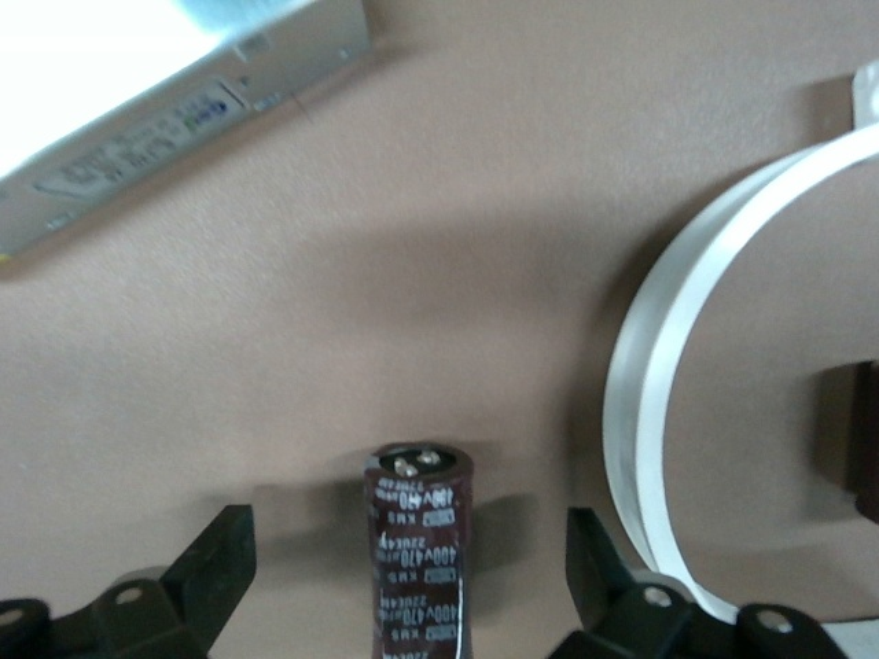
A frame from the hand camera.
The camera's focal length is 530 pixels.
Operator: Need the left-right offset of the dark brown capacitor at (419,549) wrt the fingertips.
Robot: Right 4 millimeters.
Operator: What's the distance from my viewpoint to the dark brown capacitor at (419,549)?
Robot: Roughly 129 millimeters.
